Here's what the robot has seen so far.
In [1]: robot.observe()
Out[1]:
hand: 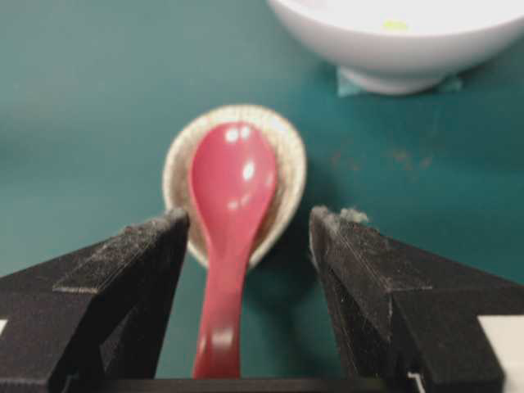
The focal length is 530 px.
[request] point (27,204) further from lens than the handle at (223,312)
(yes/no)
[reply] yes
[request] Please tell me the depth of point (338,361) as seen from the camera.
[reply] approx. 7.7 inches
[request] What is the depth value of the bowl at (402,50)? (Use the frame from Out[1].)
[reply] approx. 8.7 inches
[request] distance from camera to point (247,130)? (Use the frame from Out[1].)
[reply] approx. 9.6 inches
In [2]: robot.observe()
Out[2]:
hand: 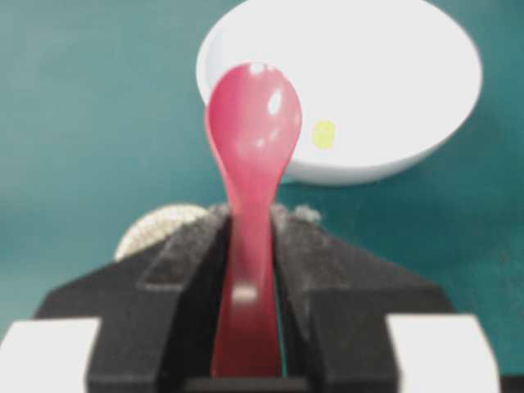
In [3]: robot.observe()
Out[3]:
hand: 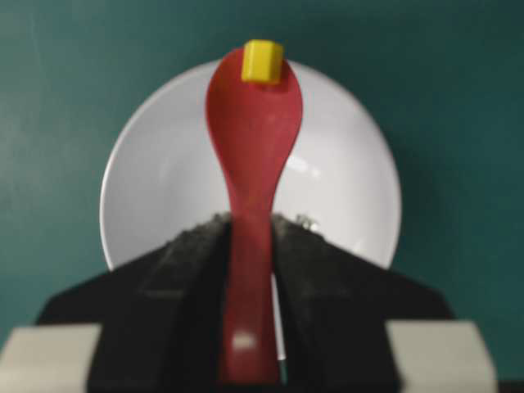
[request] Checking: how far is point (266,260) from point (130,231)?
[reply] approx. 5.9 inches
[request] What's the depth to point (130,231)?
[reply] approx. 11.3 inches
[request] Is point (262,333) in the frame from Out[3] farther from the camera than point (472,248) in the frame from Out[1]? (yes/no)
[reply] no
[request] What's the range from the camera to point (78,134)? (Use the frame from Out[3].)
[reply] approx. 13.3 inches
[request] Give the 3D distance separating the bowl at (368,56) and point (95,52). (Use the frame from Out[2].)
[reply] approx. 8.1 inches
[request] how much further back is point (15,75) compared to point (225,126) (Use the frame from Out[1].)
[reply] approx. 3.2 inches
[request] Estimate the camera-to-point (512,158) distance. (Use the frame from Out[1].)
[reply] approx. 9.8 inches
